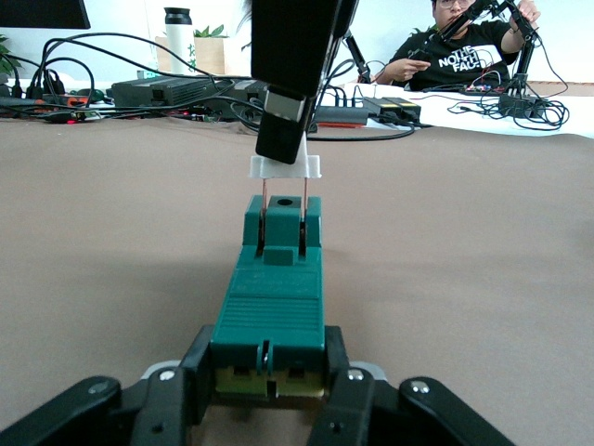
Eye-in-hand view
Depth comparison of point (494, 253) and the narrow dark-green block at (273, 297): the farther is point (494, 253).
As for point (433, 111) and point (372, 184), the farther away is point (433, 111).
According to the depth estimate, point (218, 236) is 26.6cm from the camera.
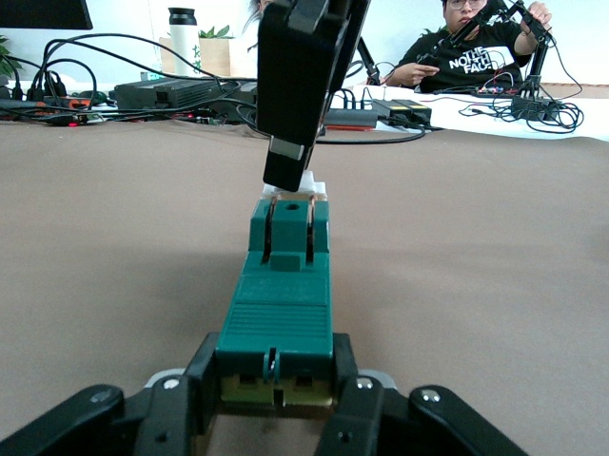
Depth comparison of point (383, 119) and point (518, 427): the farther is point (383, 119).
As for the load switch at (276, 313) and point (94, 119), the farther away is point (94, 119).
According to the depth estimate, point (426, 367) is 16.5cm from the camera.
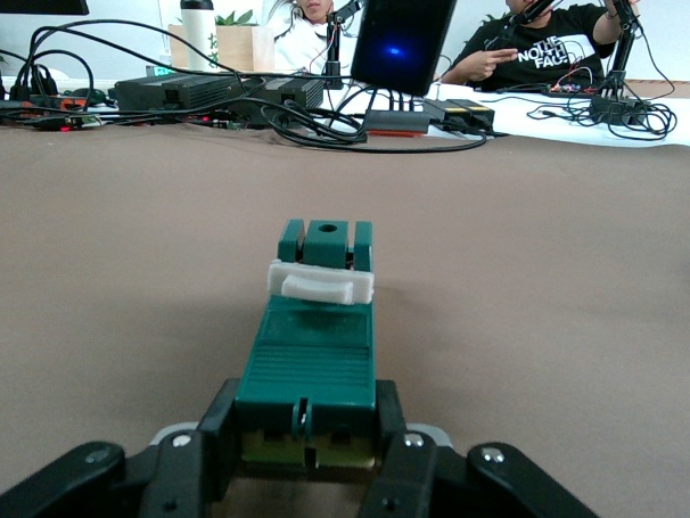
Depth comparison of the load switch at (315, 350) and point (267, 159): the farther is point (267, 159).
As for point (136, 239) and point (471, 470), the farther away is point (136, 239).
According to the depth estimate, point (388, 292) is 24.6cm from the camera.
